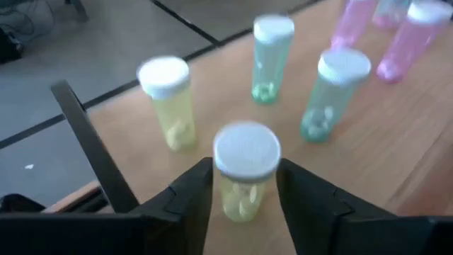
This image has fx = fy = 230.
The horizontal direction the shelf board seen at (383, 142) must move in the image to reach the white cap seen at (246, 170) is left.
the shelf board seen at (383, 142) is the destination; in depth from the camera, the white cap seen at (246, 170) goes farther
